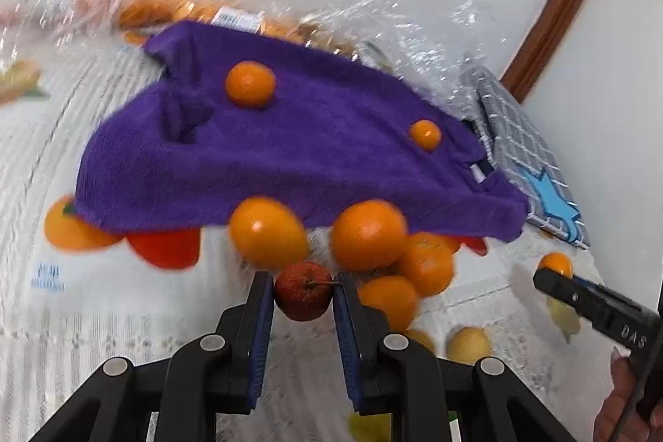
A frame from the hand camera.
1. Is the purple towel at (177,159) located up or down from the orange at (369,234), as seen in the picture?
Up
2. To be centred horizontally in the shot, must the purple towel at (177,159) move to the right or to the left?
Right
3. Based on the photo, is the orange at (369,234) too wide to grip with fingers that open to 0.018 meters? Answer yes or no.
Yes
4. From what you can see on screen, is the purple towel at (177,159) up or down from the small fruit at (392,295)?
Up
